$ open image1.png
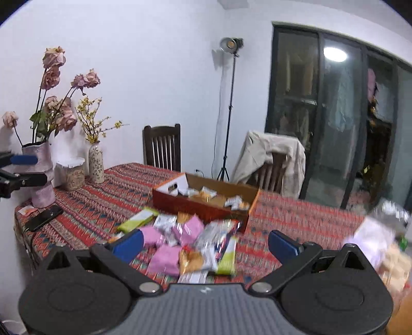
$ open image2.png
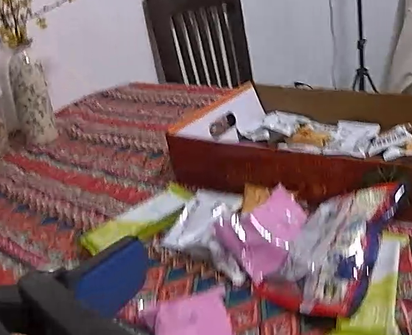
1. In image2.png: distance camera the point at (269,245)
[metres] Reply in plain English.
About 0.40 m from the camera.
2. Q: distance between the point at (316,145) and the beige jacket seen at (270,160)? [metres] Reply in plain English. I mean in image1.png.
The distance is about 0.93 m.
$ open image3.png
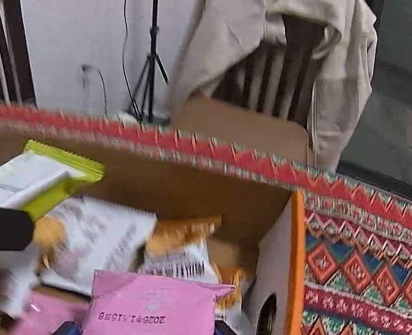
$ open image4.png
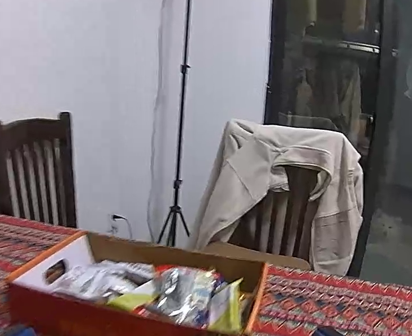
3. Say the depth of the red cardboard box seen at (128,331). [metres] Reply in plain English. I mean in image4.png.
The depth is 0.46 m.
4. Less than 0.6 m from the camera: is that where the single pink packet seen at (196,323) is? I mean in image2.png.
Yep.
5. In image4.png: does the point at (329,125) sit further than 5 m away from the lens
Nope.
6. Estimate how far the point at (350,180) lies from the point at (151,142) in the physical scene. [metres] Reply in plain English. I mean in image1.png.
Straight line: 2.13 m.
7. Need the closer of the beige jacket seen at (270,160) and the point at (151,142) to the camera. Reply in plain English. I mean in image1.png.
The closer one is the point at (151,142).
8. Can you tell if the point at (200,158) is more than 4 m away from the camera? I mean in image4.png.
Nope.
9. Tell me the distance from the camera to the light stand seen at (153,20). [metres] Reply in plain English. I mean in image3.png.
Maybe 1.49 m.
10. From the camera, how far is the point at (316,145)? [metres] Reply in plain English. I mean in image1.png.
The depth is 1.89 m.
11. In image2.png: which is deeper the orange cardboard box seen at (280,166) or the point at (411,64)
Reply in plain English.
That would be the point at (411,64).
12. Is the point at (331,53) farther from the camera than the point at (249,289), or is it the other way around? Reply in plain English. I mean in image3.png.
The point at (331,53), by depth.
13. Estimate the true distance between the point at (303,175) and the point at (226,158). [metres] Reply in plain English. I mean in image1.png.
Somewhere around 0.98 m.
